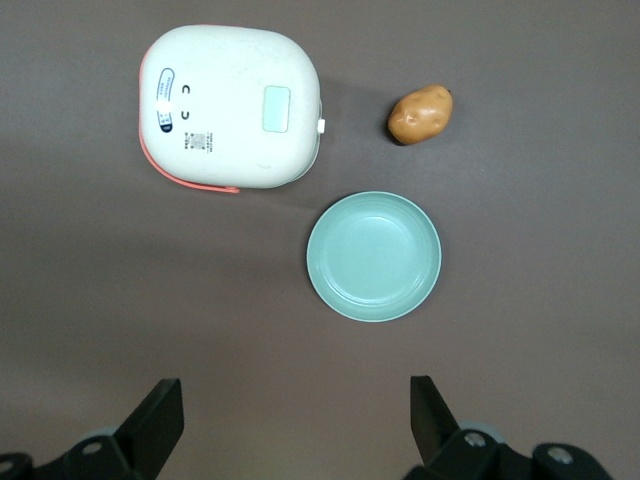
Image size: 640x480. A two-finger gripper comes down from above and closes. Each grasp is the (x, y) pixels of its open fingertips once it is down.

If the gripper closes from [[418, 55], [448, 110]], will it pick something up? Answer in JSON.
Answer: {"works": false, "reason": "finger_hits_object"}

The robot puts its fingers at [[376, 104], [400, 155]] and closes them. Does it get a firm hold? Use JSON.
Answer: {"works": false, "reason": "slips"}

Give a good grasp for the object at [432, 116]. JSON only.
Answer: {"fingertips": [[407, 88], [431, 145]]}

